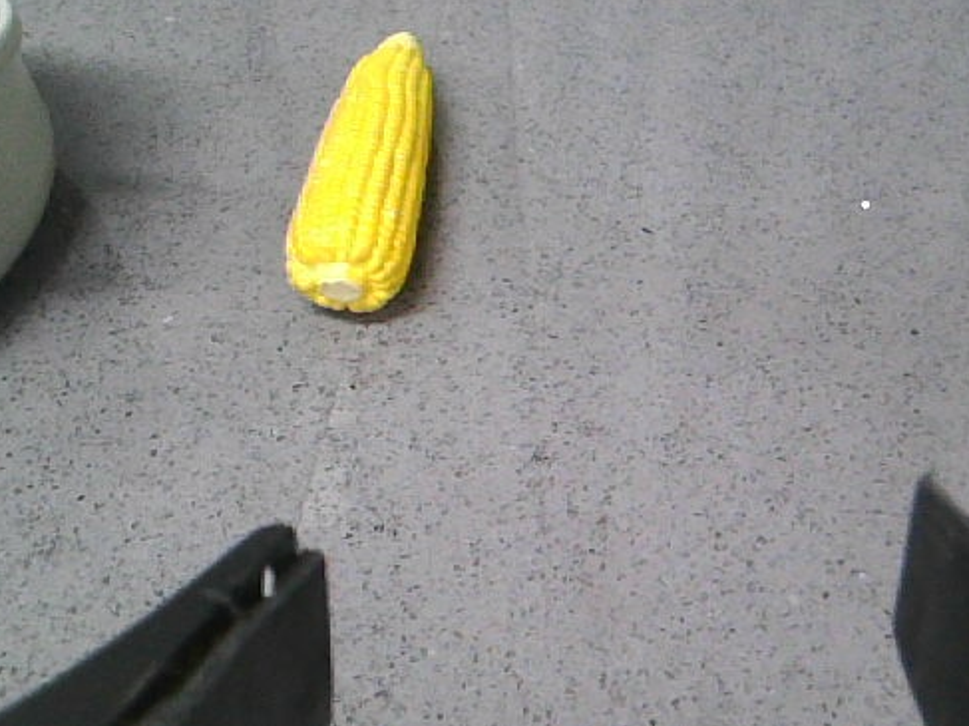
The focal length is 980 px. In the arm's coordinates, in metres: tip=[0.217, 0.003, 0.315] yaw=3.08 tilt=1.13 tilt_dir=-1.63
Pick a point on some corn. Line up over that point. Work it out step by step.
Corn: at (353, 223)
Spot straight below the gripper: below the picture
Offset right in the picture ≈ -0.101 m
Offset up in the picture ≈ 0.244 m
Picture right, in the arm's axes = (cos(yaw), sin(yaw)) = (cos(3.08), sin(3.08)) = (-0.998, 0.062)
Picture up, in the arm's axes = (-sin(yaw), cos(yaw)) = (-0.062, -0.998)
Move = offset right × picture right + offset up × picture up = -0.101 × (-0.998, 0.062) + 0.244 × (-0.062, -0.998) = (0.086, -0.250) m
New position = tip + move = (0.217, 0.003) + (0.086, -0.250) = (0.303, -0.247) m
Length of the move = √(0.086² + (-0.250)²) = 0.264 m
Already lined up (within 0.02 m)? 0.264 ≥ 0.02, so no
